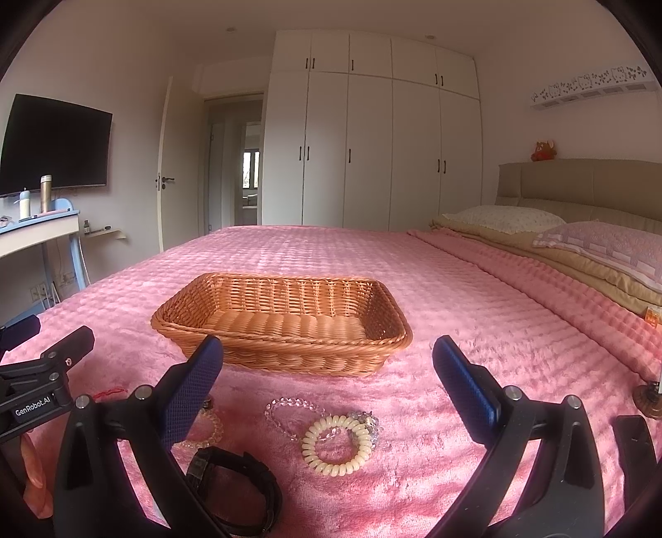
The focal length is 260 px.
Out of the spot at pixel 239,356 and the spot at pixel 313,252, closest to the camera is the spot at pixel 239,356.
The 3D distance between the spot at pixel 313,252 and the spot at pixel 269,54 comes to 108.8 inches.
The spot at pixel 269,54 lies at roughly 81.4 inches from the camera.
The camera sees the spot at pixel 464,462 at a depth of 5.6 inches.
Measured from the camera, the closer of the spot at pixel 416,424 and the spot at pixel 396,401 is the spot at pixel 416,424.
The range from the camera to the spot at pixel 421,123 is 76.1 inches.
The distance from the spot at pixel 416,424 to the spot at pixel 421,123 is 94.3 inches.
